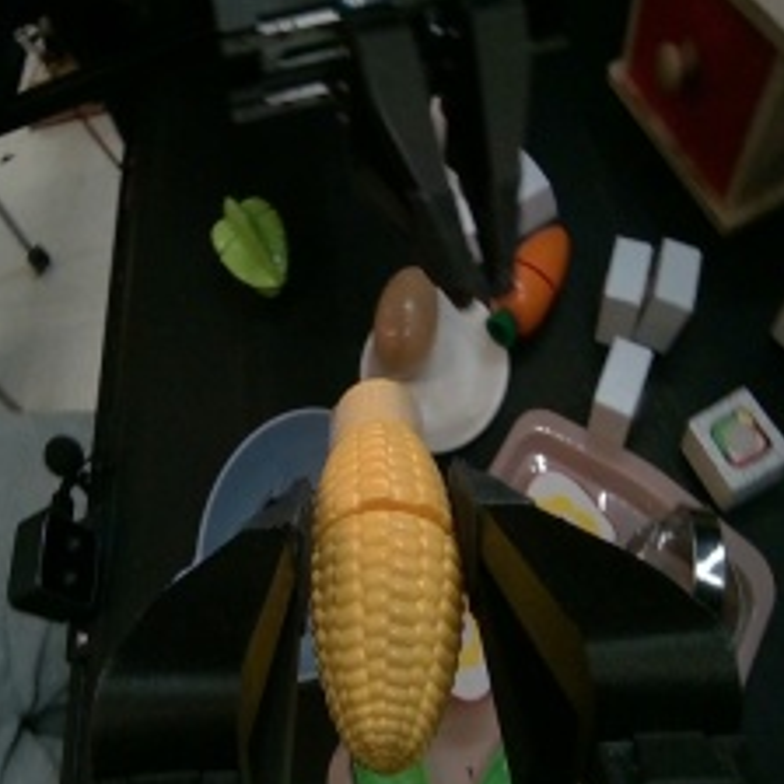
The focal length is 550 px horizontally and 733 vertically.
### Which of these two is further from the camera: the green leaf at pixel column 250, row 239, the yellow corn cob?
The green leaf

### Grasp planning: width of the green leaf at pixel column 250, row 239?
2.3 in

